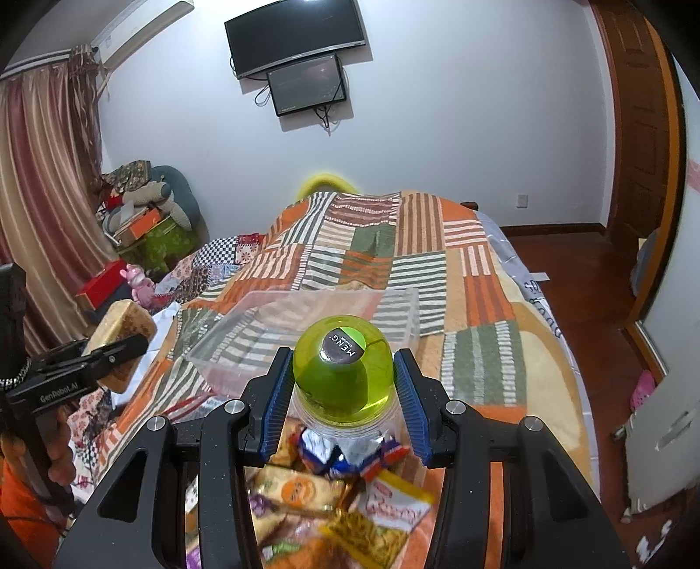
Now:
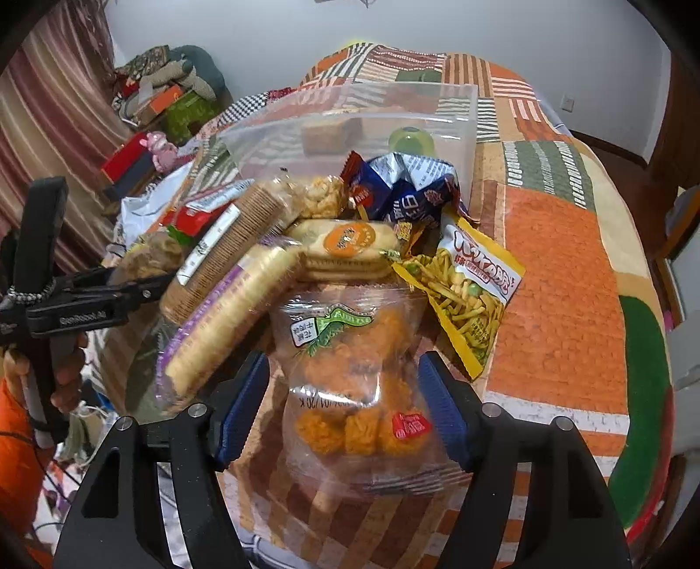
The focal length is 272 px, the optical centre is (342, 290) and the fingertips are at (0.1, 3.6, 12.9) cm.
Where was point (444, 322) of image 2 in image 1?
[355, 555]
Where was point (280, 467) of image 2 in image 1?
out of view
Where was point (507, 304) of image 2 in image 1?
[412, 530]
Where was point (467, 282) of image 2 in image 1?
[374, 528]
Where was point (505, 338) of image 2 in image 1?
[409, 550]
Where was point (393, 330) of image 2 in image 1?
[317, 554]
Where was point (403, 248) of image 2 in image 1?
[335, 503]
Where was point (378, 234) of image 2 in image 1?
[318, 491]
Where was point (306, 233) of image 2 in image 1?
[268, 481]
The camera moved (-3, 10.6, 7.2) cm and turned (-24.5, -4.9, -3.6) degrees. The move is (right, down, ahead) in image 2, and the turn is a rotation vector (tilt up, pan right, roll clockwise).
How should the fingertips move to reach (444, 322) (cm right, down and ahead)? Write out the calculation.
In image 1: (355, 555)
Lens distortion: too large to triangulate
Depth ≈ 11.4 cm
Right of the camera ≈ 4.5 cm
Down from the camera ≈ 1.4 cm
From the fingertips = (right, down, depth) - fingertips = (4.5, 1.4, 11.4) - (0.1, 3.6, 12.9) = (4.4, -2.2, -1.5) cm
Between the fingers? no
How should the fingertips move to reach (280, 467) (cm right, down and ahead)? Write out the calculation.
In image 1: out of view, so can't triangulate
Depth ≈ 11.1 cm
Right of the camera ≈ -3.1 cm
Down from the camera ≈ 8.7 cm
From the fingertips = (right, down, depth) - fingertips = (-3.1, 8.7, 11.1) - (0.1, 3.6, 12.9) = (-3.2, 5.1, -1.8) cm
Between the fingers? no
